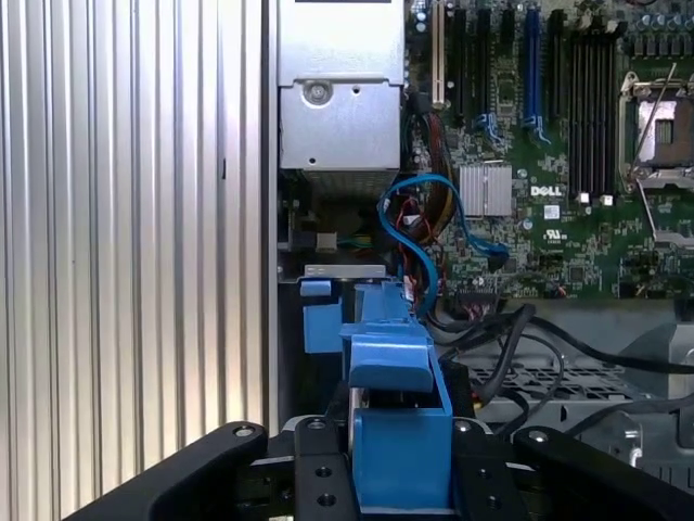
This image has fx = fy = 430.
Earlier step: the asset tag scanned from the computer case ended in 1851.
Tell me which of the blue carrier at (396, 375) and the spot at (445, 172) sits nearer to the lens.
The blue carrier at (396, 375) is closest.
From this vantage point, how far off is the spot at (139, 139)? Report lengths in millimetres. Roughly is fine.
Depth: 383 mm.
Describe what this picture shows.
A black gripper is at a blue plastic part inside an open computer case, with a green circuit board and cables to the right and a ridged metallic surface to the left.
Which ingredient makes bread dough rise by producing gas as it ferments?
Yeast
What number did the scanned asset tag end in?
The scanned asset tag ended in 1851.
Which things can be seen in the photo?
A green circuit board, blue plastic parts, blue and black cables, a silver metal box, a ridged metallic surface and a black gripper.
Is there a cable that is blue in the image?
Yes, there is.
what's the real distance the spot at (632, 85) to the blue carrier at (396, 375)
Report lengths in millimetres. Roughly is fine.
That's roughly 390 mm.
